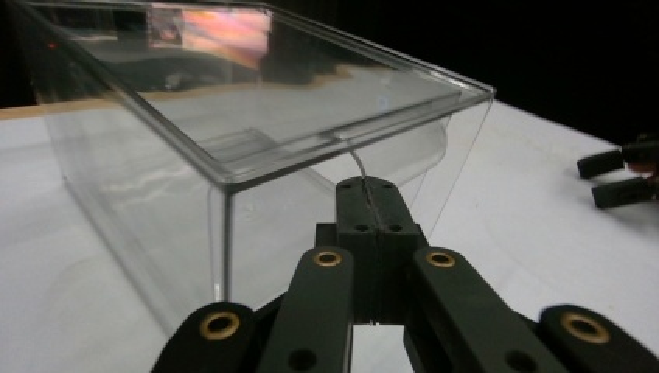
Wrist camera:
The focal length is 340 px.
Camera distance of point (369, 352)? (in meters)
Around 0.165 m
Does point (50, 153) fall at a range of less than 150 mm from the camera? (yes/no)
No
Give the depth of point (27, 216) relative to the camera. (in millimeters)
Around 194 mm
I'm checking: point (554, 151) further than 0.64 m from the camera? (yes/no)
No
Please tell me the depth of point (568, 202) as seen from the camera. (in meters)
Around 0.329 m
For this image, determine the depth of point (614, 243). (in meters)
Around 0.283 m
